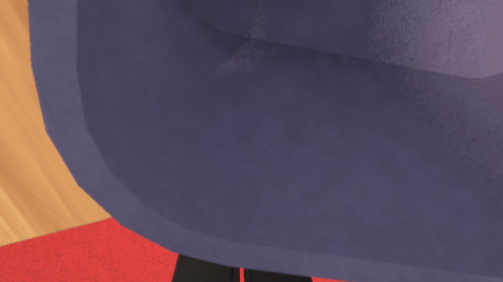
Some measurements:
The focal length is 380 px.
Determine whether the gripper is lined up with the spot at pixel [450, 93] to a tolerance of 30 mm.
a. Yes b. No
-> b
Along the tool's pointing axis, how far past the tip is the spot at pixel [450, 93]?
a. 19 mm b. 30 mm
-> a
